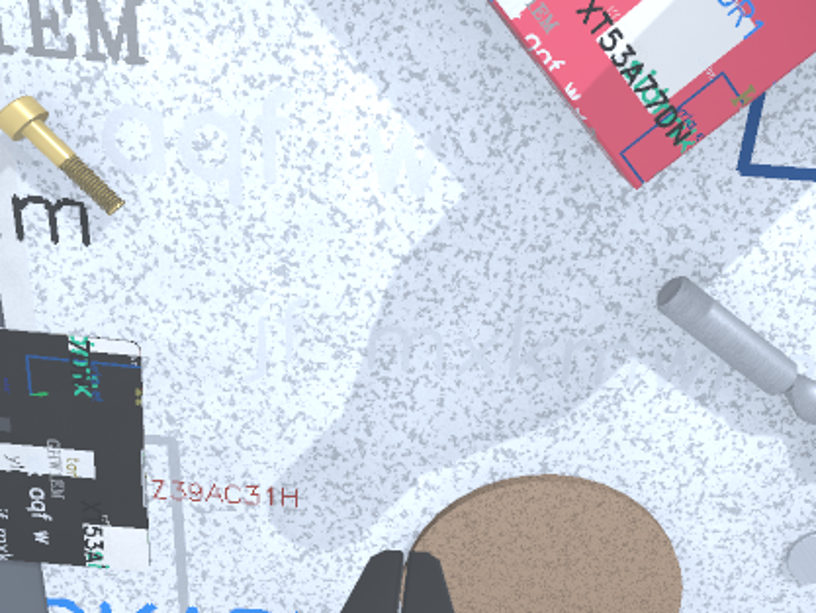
<question>How far the fingers are from the coaster at pixel (x=554, y=586)? Tell me briefly.</question>
<answer>About 0.153 metres straight-line.</answer>
<question>From fingertips to the bolt at pixel (x=55, y=149), what's the distance? Tell me briefly.</question>
<answer>Roughly 0.146 metres.</answer>
<question>Sideways adjustment for the card at pixel (x=57, y=445)? Tell me briefly.</question>
<answer>0.123 metres to the left or so.</answer>
<question>Check: the drill bit at pixel (x=781, y=377) lies to the left of the end effector? Yes or no?</question>
<answer>No</answer>
